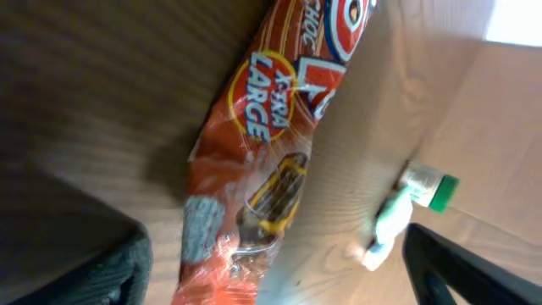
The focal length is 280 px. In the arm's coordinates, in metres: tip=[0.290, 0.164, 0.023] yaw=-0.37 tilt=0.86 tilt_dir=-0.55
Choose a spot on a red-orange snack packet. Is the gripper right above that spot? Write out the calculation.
Red-orange snack packet: at (251, 152)
Going straight down, the gripper lands at: (267, 252)
Error right in the image ~ 0.009 m, after correcting for the viewing angle (in raw pixels, the point is left of the landing spot)
Error up in the image ~ 0.030 m
Image right, in the arm's axes = (cos(yaw), sin(yaw)) = (cos(-0.37), sin(-0.37)) = (0.932, -0.362)
Image up, in the arm's axes = (-sin(yaw), cos(yaw)) = (0.362, 0.932)
Move = error right * image right + error up * image up = 0.009 * (0.932, -0.362) + 0.030 * (0.362, 0.932) = (0.019, 0.025) m
Goal = tip + move = (0.290, 0.164) + (0.019, 0.025) = (0.309, 0.189) m
Distance to move = sqrt(0.019**2 + 0.025**2) = 0.031 m
Lined up (within 0.02 m)? 0.031 >= 0.02, so no
